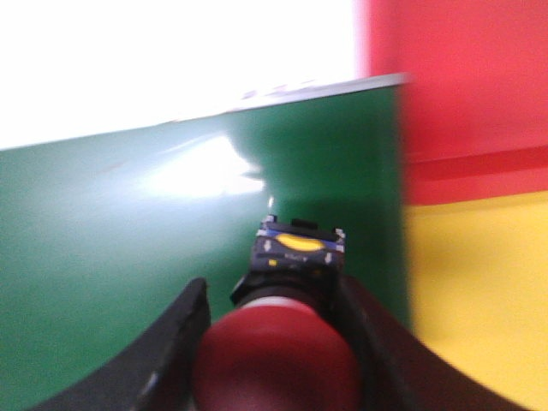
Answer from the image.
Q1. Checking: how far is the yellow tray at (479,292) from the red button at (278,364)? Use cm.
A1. 23.0

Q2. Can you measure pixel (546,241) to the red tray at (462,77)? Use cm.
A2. 11.4

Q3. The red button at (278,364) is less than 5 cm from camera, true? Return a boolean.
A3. False

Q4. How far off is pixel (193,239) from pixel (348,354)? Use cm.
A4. 12.5

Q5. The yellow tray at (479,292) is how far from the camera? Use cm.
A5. 26.9

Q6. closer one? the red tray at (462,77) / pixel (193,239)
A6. pixel (193,239)

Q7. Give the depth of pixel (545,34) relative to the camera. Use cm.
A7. 25.6

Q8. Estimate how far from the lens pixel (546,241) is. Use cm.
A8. 26.5

